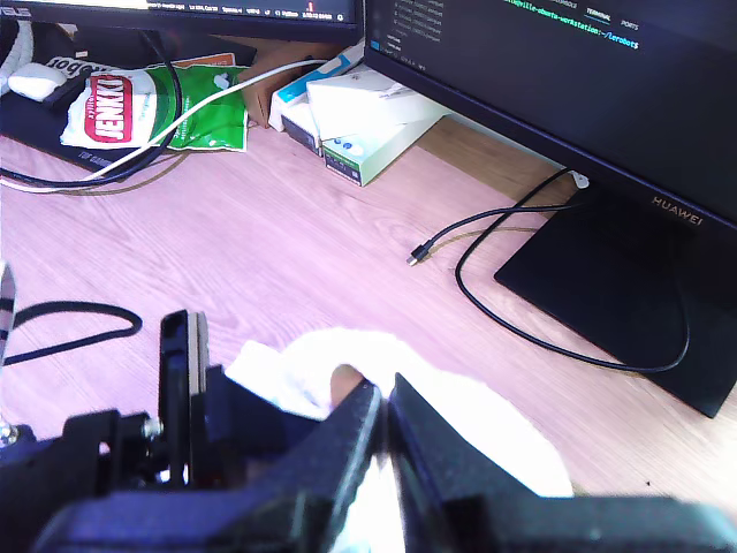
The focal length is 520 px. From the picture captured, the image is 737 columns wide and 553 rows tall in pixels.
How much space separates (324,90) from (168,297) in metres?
0.239

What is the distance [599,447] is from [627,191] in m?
0.171

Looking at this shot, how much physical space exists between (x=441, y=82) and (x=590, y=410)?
26.6cm

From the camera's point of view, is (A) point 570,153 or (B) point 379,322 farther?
(B) point 379,322

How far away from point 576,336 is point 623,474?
103 mm

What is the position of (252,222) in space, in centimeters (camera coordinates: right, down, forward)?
(-11.6, -5.3, 48.8)

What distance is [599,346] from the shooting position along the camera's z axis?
393 mm

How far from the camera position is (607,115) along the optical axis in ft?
1.065

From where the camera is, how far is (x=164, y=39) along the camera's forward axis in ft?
2.046

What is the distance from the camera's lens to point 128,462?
14.8cm

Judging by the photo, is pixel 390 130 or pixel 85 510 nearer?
pixel 85 510

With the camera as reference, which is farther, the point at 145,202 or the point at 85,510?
the point at 145,202

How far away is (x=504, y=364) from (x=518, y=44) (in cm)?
22.2

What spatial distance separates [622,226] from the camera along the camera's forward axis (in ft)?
1.508

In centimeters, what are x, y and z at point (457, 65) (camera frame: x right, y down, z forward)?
(6.0, -15.7, 38.2)

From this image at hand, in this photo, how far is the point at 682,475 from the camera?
1.112 ft

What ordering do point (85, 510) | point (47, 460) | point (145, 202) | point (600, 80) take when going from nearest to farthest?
point (85, 510) → point (47, 460) → point (600, 80) → point (145, 202)

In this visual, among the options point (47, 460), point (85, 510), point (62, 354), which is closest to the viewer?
point (85, 510)

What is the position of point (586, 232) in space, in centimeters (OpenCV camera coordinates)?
(18.4, -4.1, 45.8)

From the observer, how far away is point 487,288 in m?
0.434

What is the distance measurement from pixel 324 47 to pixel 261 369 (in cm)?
36.6

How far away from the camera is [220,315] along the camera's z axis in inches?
16.81

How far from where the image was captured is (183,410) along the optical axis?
173 millimetres
